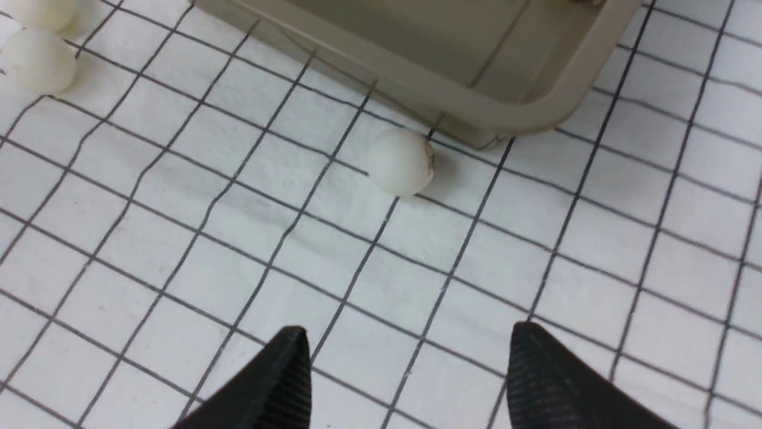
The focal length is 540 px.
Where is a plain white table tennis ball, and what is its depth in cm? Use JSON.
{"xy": [400, 157], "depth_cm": 29.3}
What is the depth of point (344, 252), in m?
0.310
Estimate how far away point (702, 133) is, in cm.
33.7
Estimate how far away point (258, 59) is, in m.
0.356
